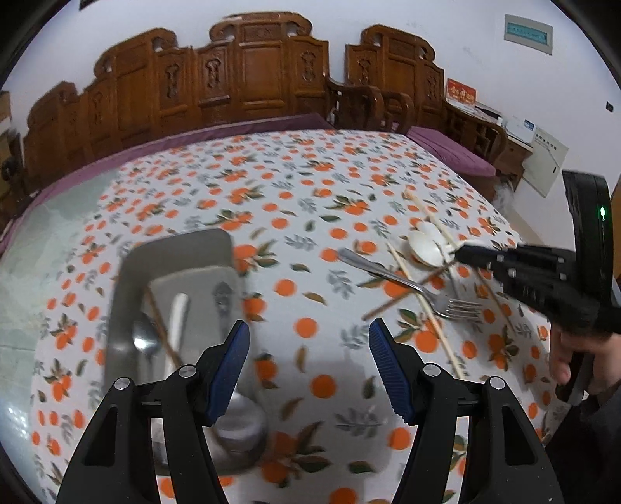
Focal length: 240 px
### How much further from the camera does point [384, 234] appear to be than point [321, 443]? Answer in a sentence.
Point [384, 234] is farther by 16.0 cm.

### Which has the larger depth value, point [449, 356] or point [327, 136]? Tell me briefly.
point [327, 136]

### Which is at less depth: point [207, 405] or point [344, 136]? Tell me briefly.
Looks like point [207, 405].

